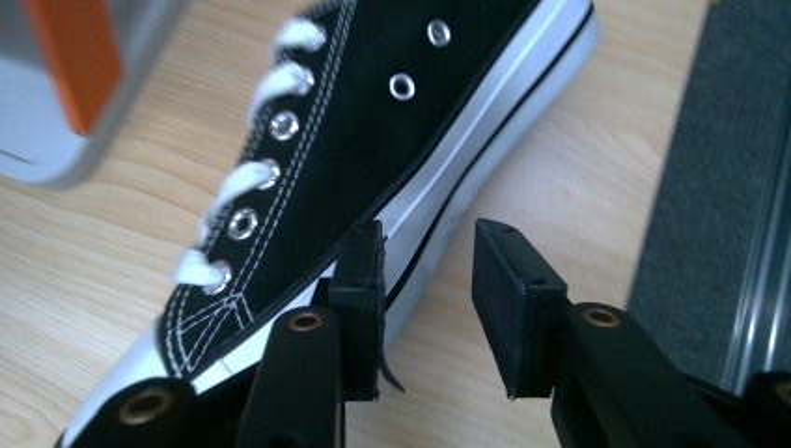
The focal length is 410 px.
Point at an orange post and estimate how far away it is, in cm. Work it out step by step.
Location: (73, 27)
Endpoints: (48, 69), (115, 45)
Apparent span = √((115 - 48)² + (69 - 45)²) = 71 px
Real span ≈ 3.1 cm
Distance from the camera = focal length × real span / apparent span = 410 × 3.1 / 71 = 17.9 cm
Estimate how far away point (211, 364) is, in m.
0.117
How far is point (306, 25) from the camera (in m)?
0.139
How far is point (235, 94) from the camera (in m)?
0.214
